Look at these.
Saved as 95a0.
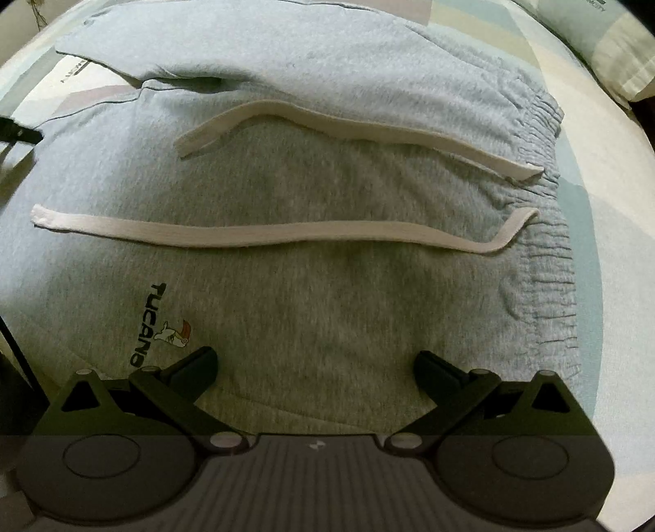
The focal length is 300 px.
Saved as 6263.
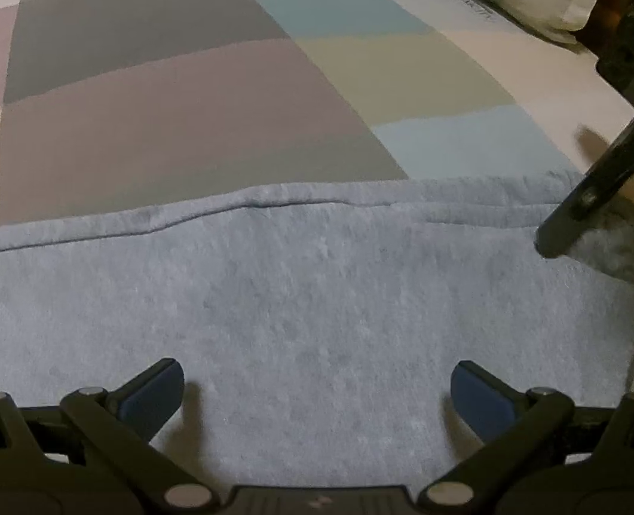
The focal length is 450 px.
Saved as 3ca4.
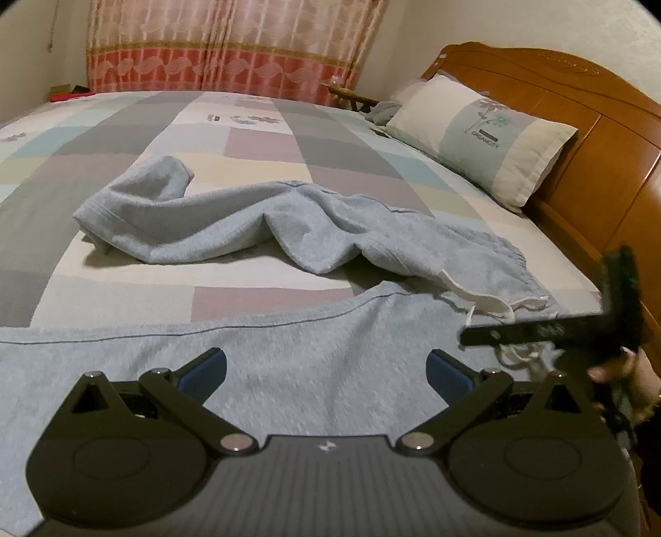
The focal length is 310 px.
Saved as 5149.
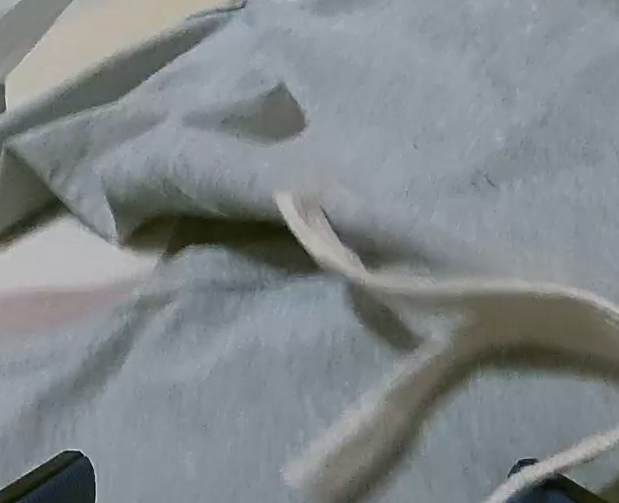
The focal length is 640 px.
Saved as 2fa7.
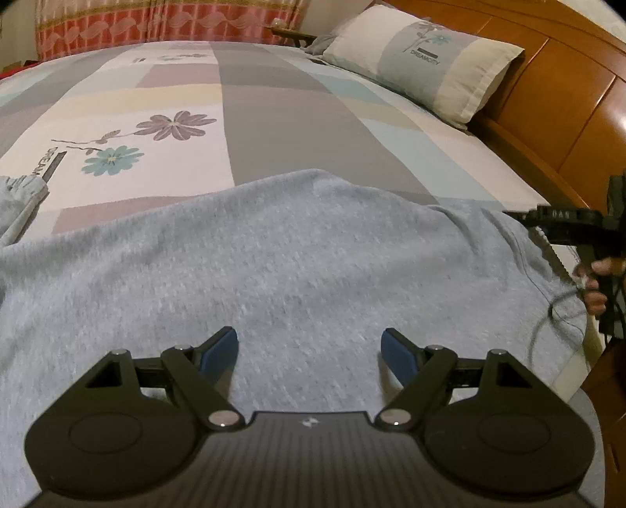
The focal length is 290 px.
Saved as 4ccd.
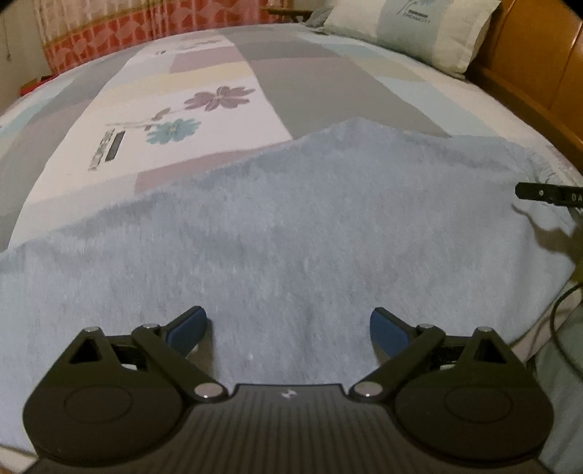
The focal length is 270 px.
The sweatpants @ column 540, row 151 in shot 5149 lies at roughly 0.211m from the camera.
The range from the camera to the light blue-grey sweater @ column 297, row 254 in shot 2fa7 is 0.210m.
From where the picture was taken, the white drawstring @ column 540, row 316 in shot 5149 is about 0.159m away.
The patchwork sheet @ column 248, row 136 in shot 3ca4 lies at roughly 0.663m from the camera.
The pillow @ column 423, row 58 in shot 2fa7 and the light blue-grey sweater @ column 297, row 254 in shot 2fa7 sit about 0.800m from each other.
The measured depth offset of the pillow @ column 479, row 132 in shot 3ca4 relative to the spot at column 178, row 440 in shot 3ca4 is 0.720m.
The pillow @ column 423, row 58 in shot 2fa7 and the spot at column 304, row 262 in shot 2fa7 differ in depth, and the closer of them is the spot at column 304, row 262 in shot 2fa7.
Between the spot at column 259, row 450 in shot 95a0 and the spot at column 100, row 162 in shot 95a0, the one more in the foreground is the spot at column 259, row 450 in shot 95a0.
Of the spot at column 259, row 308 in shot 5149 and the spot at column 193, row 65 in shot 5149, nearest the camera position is the spot at column 259, row 308 in shot 5149.
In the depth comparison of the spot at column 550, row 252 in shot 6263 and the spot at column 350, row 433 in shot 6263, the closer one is the spot at column 350, row 433 in shot 6263.
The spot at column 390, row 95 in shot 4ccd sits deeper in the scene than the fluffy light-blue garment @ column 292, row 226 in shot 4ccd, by 0.200m.
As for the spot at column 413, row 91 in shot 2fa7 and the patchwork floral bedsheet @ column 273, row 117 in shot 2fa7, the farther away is the spot at column 413, row 91 in shot 2fa7.
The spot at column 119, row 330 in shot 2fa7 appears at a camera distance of 0.138m.
